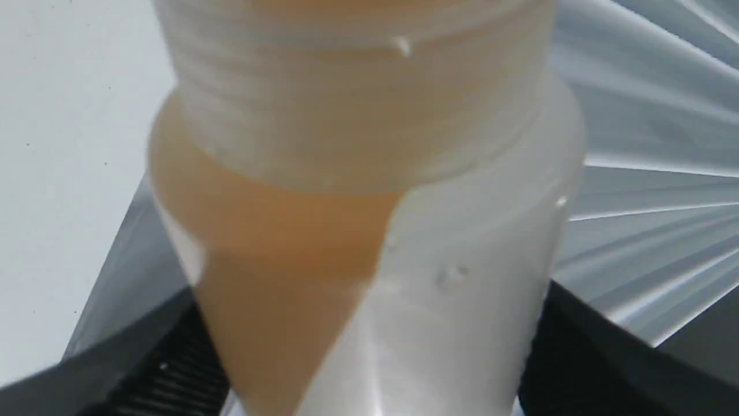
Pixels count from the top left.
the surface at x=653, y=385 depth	7 cm
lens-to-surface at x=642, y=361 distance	8 cm
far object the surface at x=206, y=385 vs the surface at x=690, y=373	the surface at x=206, y=385
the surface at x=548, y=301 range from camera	10 cm
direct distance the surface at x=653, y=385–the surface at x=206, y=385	8 cm
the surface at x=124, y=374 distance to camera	7 cm
